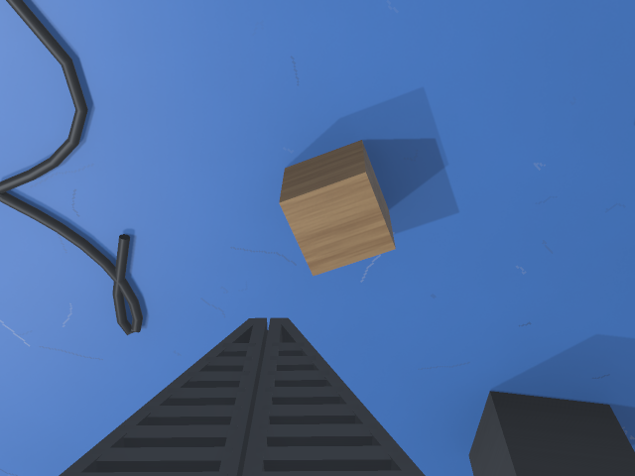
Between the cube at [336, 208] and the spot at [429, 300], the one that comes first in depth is the cube at [336, 208].
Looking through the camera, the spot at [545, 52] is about 0.216 metres away.
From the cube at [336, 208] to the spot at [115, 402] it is 0.150 metres.
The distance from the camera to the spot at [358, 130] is 0.230 metres.
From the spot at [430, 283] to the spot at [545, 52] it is 0.094 metres.
